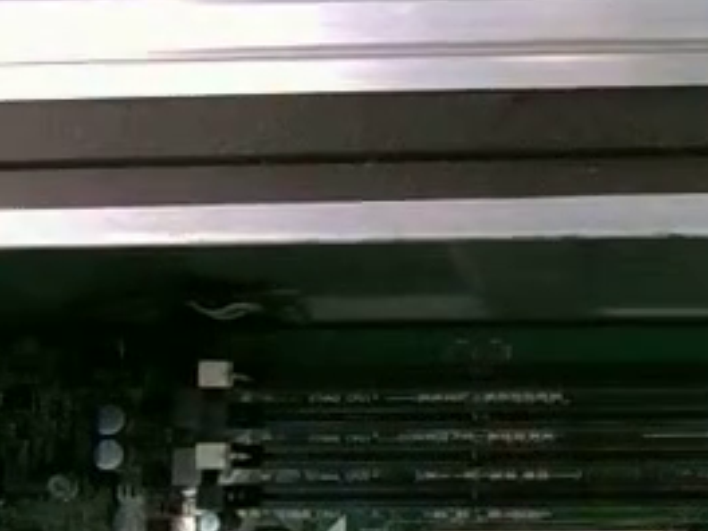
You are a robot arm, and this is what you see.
[request] the depth at the surface at [484, 116]?
[reply] 13.0 centimeters
[request] What's the distance between the surface at [360, 151] and the surface at [484, 116]?
[reply] 1.5 centimeters
[request] I'd like the distance from the camera to the surface at [559, 44].
[reply] 31.2 centimeters
[request] Which of the surface at [556, 481] or the surface at [360, 151] is the shorter distance from the camera?
[reply] the surface at [360, 151]
